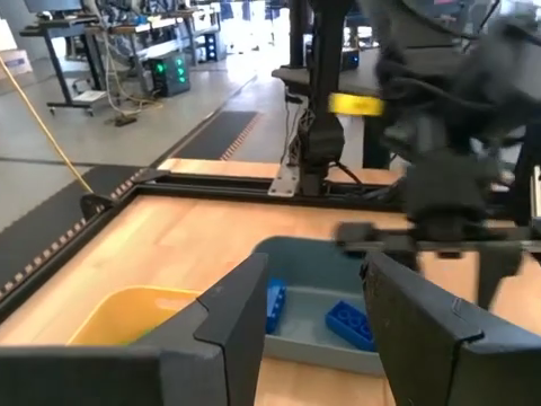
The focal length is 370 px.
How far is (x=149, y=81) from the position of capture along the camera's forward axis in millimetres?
4764

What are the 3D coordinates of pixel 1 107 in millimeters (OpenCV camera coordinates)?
(-3323, -1178, 4601)

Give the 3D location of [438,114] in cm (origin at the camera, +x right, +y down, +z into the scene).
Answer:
(13.7, -7.2, 29.0)

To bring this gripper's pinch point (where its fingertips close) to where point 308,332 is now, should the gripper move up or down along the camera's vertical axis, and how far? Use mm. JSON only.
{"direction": "down", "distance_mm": 139}

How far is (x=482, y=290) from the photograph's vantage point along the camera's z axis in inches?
10.86

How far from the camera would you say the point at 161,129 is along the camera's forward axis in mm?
3753

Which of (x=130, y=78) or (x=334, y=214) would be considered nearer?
(x=334, y=214)

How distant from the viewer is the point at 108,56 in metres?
4.408

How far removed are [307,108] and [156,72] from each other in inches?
181.26

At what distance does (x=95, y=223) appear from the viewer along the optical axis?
2.182 feet

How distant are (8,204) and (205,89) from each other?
9.839 feet

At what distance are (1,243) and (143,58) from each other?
326.5 centimetres

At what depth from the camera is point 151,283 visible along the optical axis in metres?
0.542

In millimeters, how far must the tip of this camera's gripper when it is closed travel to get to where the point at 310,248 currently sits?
376

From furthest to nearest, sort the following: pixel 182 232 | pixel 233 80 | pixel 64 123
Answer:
pixel 233 80 > pixel 64 123 > pixel 182 232

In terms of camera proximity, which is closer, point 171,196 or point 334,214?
point 334,214

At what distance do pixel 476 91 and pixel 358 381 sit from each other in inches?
12.14

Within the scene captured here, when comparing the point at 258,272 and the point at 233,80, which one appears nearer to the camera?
the point at 258,272

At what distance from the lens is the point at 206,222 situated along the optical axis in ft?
2.211

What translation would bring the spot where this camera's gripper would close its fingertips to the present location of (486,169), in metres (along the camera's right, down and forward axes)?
(0.142, -0.044, 0.148)

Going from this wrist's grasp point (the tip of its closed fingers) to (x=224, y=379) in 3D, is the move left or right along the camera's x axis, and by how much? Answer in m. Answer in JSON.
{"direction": "left", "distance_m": 0.021}

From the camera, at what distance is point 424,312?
0.218 ft

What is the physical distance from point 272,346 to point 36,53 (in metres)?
6.227

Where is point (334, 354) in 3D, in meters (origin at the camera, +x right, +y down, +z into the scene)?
(0.066, 0.158, 0.375)

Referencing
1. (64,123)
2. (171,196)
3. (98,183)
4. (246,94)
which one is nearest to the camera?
(171,196)

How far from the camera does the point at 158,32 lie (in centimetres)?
502.1

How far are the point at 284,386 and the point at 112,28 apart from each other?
476.9 centimetres
